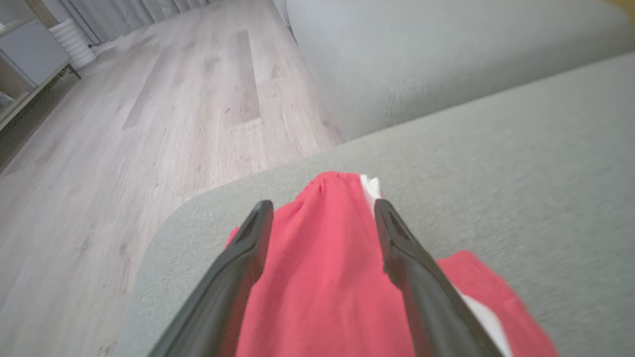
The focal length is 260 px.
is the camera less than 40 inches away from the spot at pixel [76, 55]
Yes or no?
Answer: no
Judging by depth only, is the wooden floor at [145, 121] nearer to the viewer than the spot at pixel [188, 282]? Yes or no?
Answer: no
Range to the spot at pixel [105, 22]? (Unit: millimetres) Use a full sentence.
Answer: The camera sees the spot at pixel [105, 22] at a depth of 2596 millimetres.
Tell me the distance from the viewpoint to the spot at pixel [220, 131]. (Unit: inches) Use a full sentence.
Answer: The range from the camera to the spot at pixel [220, 131] is 41.8 inches.
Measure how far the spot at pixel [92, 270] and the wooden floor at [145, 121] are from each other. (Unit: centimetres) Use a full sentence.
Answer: Going straight from the spot at pixel [92, 270] to the wooden floor at [145, 121] covers 80.0 centimetres.
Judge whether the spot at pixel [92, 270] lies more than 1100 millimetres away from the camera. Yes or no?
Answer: no
